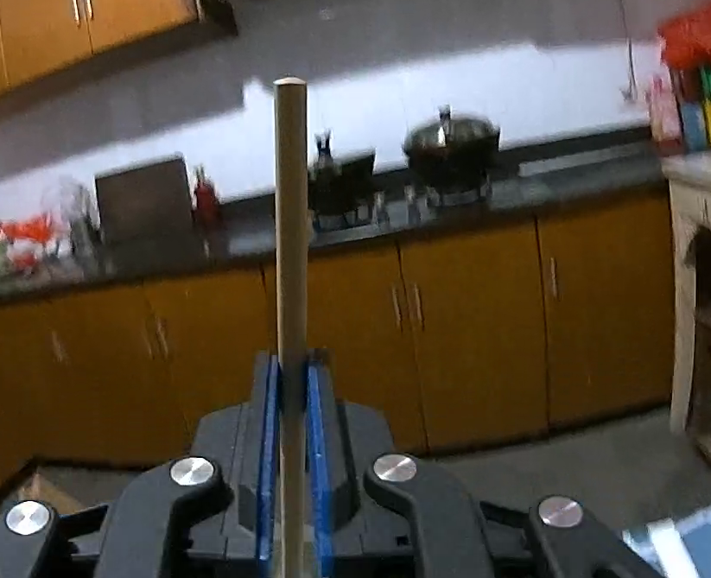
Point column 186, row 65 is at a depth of 188 centimetres.
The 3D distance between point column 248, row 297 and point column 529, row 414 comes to 92 centimetres.
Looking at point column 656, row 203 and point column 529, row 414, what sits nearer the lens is point column 656, row 203.
